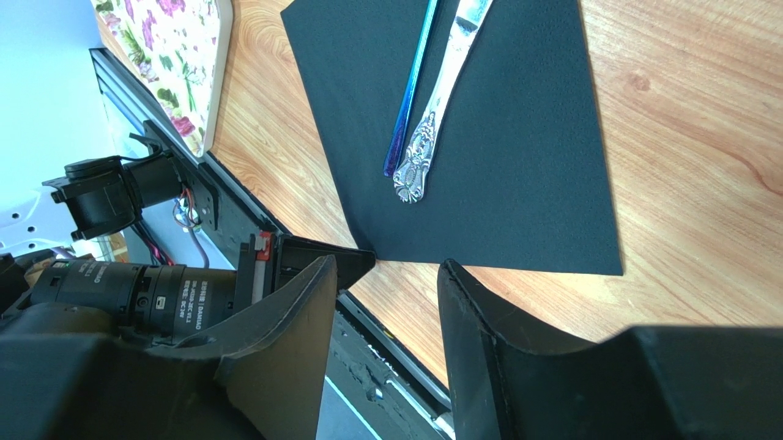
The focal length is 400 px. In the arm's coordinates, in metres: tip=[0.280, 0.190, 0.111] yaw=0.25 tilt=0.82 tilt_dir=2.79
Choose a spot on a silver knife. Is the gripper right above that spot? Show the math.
Silver knife: pixel (411, 172)
Where the gripper would land: (506, 189)
Error right in the picture ≈ -0.066 m
Error up in the picture ≈ -0.005 m, after correcting for the viewing angle (in raw pixels, the point is above the landing spot)
Picture right, in the arm's axes = (cos(yaw), sin(yaw)) = (cos(0.25), sin(0.25)) = (0.969, 0.247)
Picture up, in the arm's axes = (-sin(yaw), cos(yaw)) = (-0.247, 0.969)
Move = error right × picture right + error up × picture up = -0.066 × (0.969, 0.247) + (-0.005) × (-0.247, 0.969) = (-0.063, -0.021) m
Target = tip + move = (0.280, 0.190) + (-0.063, -0.021) = (0.217, 0.169) m
Length of the move = √((-0.063)² + (-0.021)²) = 0.066 m
Lined up (within 0.02 m)? 0.066 ≥ 0.02, so no
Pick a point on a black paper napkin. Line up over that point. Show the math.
Black paper napkin: pixel (515, 212)
Where the gripper would land: (506, 189)
Error right in the picture ≈ 0.006 m
Error up in the picture ≈ -0.013 m
Picture right, in the arm's axes = (cos(yaw), sin(yaw)) = (cos(0.25), sin(0.25)) = (0.969, 0.247)
Picture up, in the arm's axes = (-sin(yaw), cos(yaw)) = (-0.247, 0.969)
Move = error right × picture right + error up × picture up = 0.006 × (0.969, 0.247) + (-0.013) × (-0.247, 0.969) = (0.009, -0.011) m
Target = tip + move = (0.280, 0.190) + (0.009, -0.011) = (0.289, 0.179) m
Length of the move = √(0.009² + (-0.011)²) = 0.014 m
Lined up before the move (within 0.02 m)? 0.014 < 0.02, so yes
